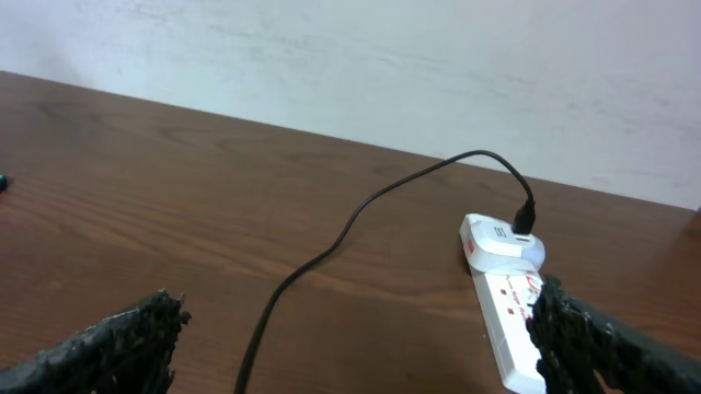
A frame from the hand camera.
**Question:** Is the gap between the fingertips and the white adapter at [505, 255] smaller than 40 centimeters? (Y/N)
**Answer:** Y.

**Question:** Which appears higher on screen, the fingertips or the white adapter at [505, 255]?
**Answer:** The white adapter at [505, 255].

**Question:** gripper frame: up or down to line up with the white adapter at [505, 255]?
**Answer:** Down.

